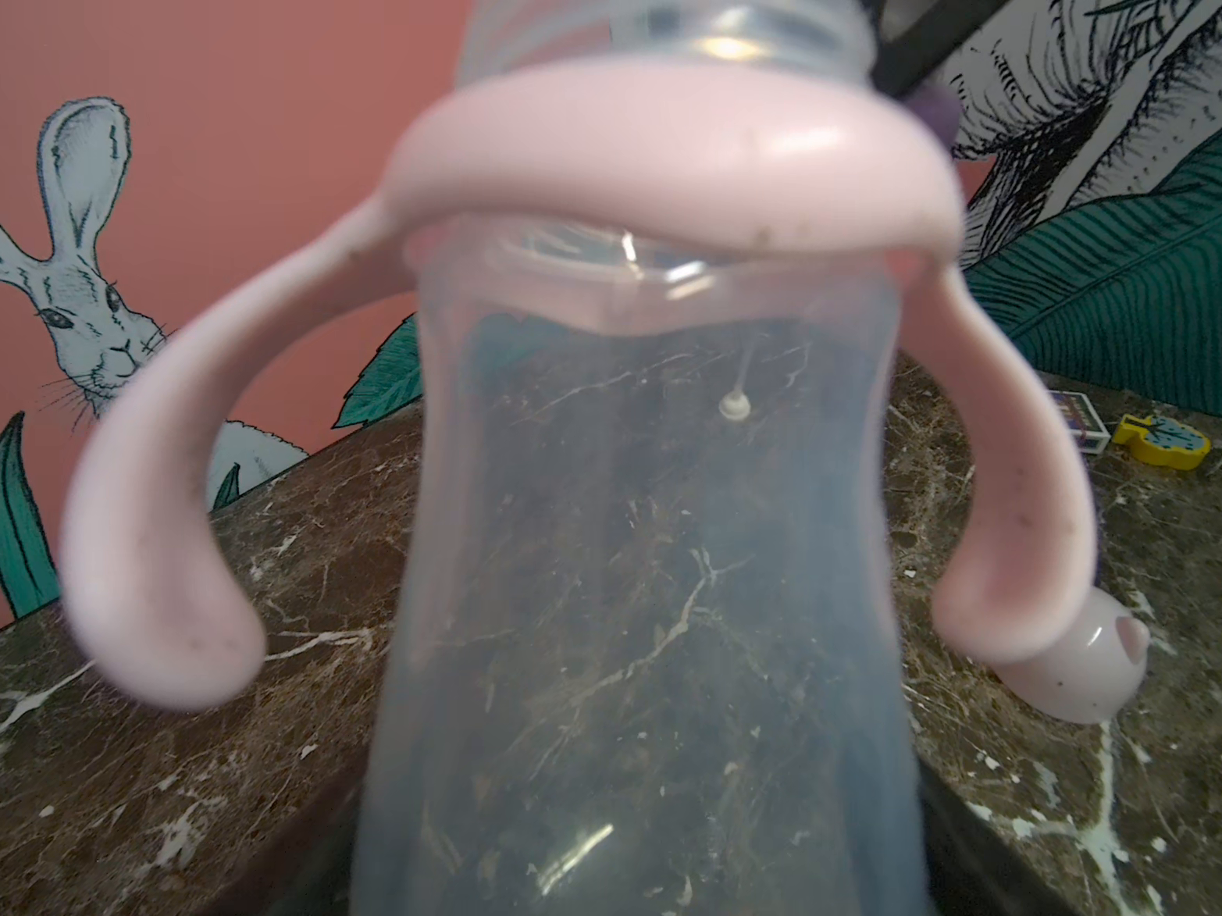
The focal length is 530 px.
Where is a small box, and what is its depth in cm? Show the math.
Location: (1084, 418)
Edge pixels: (1067, 392), (1101, 452)
Apparent span = sqrt((1101 - 1067)^2 + (452 - 392)^2) = 69 px
Actual span: about 5.8 cm
Distance = focal length * actual span / apparent span = 530 * 5.8 / 69 = 44.6 cm
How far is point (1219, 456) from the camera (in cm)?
42.2
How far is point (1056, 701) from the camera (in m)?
0.280
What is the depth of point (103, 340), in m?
0.395
